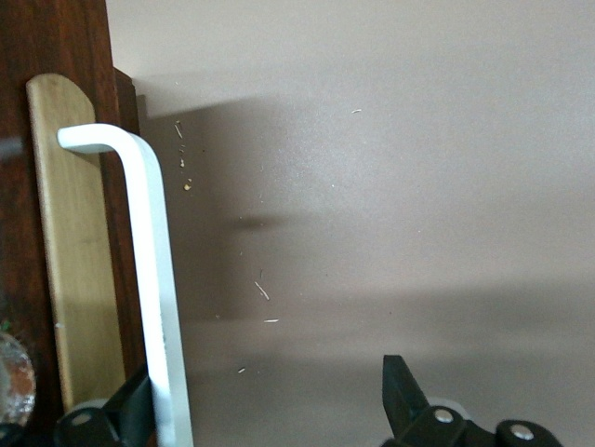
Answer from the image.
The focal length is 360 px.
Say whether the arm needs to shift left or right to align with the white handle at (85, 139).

Left

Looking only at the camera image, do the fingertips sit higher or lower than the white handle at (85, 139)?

Lower

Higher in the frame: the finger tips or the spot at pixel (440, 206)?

The spot at pixel (440, 206)

